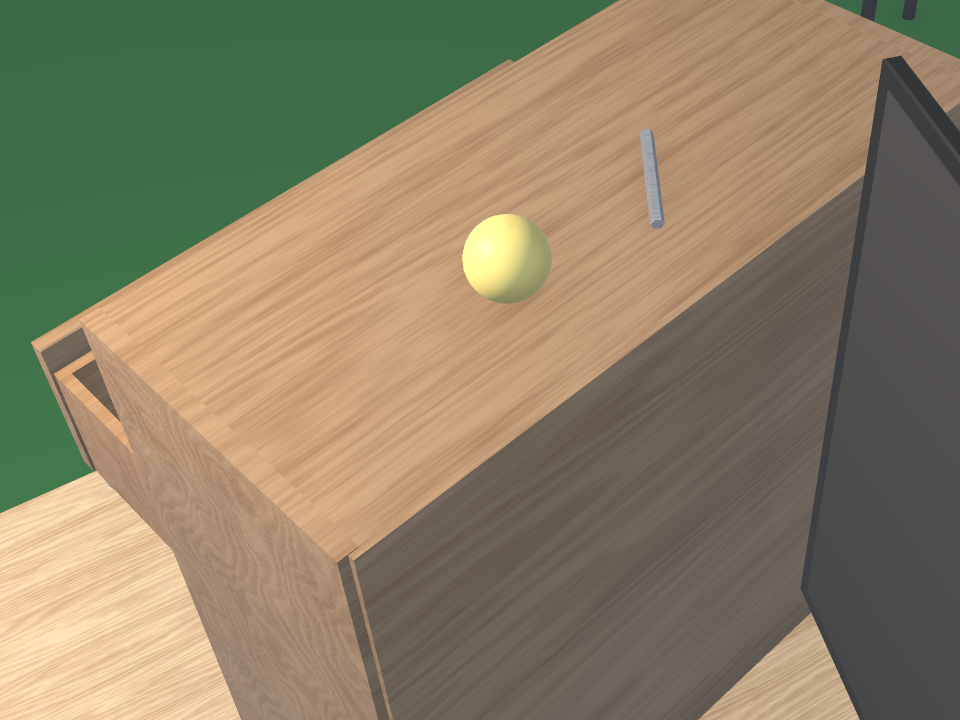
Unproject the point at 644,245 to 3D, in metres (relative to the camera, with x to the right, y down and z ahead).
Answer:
(0.077, -0.054, 0.641)

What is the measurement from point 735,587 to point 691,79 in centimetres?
30.7

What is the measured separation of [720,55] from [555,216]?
0.16 meters

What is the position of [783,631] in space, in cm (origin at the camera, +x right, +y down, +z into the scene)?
(20.8, 18.6, 93.8)

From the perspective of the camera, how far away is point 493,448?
0.56m

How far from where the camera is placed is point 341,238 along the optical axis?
662 millimetres

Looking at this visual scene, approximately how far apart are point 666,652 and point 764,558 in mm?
88

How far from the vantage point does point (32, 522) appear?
1.07 meters

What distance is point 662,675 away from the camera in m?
0.82

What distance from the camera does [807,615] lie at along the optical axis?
3.137 feet

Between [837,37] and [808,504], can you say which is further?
[808,504]

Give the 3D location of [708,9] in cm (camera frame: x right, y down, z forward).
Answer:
(12.9, -19.8, 77.5)

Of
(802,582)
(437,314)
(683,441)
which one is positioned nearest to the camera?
(437,314)

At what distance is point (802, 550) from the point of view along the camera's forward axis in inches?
34.64

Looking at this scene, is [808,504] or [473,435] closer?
[473,435]

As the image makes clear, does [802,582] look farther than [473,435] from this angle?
Yes

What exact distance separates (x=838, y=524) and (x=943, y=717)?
121 millimetres

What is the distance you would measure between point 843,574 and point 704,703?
8.64 inches

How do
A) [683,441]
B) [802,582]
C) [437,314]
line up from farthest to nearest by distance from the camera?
[802,582] > [683,441] > [437,314]

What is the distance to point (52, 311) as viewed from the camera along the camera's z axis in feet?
8.52

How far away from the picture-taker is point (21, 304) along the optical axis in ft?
8.59

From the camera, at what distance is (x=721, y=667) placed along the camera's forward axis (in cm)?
88.7

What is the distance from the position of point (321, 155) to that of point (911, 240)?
2404 millimetres
